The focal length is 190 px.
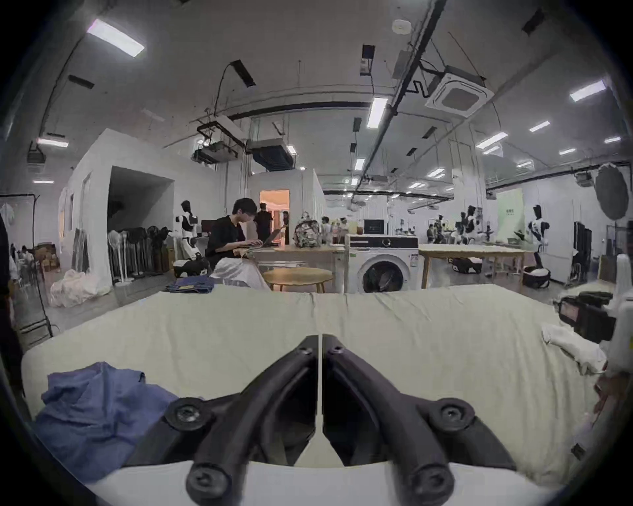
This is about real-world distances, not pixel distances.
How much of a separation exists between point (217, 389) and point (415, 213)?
8.43m

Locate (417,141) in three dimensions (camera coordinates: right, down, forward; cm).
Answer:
(463.1, -516.3, 685.2)

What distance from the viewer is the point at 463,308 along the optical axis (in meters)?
0.61

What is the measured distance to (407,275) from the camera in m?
1.44

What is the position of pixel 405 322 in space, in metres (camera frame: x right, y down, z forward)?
(0.305, 0.238, 0.577)

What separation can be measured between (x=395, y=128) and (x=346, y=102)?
4296 mm

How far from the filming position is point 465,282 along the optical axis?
3.27 m

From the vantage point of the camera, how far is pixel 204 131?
3.92m

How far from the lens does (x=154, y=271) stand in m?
3.43

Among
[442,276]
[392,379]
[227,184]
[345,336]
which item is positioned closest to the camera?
[392,379]

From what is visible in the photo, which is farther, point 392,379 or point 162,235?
point 162,235

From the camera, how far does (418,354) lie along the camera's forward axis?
399 mm

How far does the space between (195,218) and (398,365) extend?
4030 millimetres

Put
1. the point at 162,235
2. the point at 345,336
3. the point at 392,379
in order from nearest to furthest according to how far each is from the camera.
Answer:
the point at 392,379 < the point at 345,336 < the point at 162,235

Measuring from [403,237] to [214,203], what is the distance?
5.89 meters

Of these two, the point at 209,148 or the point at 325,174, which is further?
the point at 325,174

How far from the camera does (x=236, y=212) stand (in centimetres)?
174.0

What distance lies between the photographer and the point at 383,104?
9.074ft

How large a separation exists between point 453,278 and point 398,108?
562.4 centimetres

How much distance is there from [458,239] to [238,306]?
605.5 centimetres

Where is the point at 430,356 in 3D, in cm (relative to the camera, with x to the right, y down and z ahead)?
(29.3, 26.7, 37.9)

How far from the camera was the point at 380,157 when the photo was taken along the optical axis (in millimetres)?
7859

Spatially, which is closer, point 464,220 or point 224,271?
point 224,271
